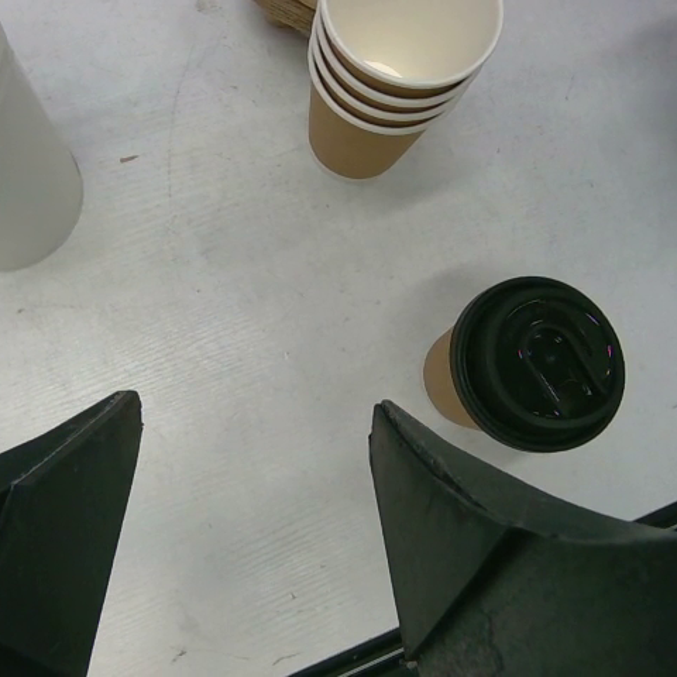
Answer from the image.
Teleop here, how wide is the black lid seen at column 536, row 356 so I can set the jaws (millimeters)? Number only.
85
